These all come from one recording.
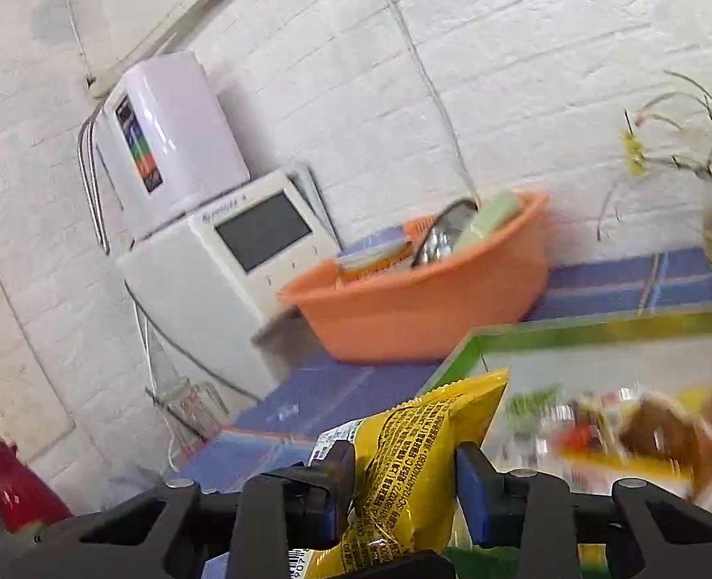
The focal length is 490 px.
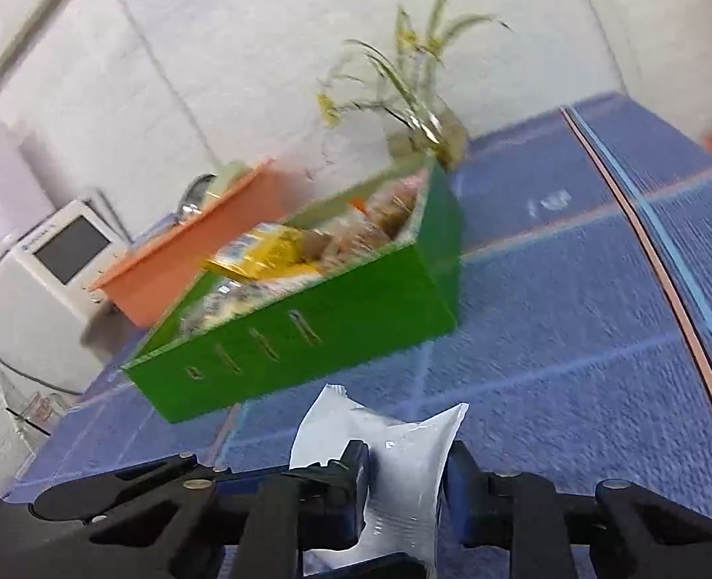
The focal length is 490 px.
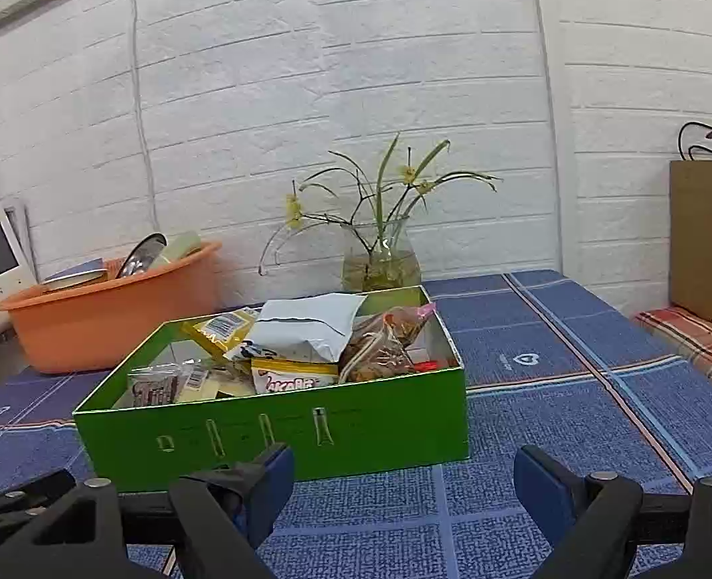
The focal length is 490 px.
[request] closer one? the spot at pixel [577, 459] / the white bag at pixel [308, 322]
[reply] spot at pixel [577, 459]
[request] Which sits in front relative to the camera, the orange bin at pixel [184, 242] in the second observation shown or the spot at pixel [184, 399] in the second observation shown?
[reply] spot at pixel [184, 399] in the second observation shown
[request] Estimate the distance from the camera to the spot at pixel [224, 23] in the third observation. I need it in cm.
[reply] 70.8
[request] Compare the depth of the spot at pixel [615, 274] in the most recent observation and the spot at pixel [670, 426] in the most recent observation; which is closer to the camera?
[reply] spot at pixel [670, 426] in the most recent observation
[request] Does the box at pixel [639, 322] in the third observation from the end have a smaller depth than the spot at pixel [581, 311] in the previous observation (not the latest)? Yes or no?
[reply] No
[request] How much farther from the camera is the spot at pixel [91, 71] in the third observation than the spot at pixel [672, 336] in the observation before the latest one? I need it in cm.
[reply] 52.9
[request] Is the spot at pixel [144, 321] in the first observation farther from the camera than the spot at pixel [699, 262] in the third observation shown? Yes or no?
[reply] Yes
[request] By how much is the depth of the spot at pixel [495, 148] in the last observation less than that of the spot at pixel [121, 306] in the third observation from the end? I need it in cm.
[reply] 34.7
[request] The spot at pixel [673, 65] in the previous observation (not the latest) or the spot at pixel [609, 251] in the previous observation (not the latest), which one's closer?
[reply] spot at pixel [609, 251] in the previous observation (not the latest)
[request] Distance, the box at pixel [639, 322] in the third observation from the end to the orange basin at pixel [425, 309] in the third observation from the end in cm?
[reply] 22.6
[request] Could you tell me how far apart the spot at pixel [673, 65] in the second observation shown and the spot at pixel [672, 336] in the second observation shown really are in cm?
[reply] 59.3
